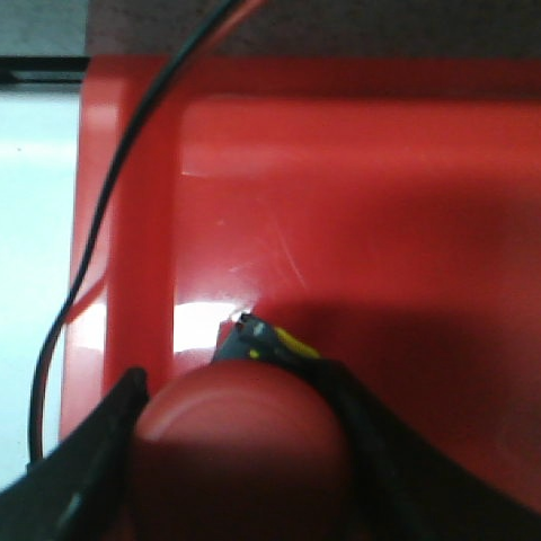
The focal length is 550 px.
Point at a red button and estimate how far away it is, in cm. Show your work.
Pixel: (239, 457)
Endpoints: (133, 450), (346, 450)
Span in the image = 346 - 133 = 213 px
Real span ~ 3.2 cm
Depth = focal length * real span / span in the image = 550 * 3.2 / 213 = 8.3 cm
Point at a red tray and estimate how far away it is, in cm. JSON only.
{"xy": [414, 203], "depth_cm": 17.9}
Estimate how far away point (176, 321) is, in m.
0.184
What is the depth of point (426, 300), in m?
0.178
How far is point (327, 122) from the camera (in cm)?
18.3
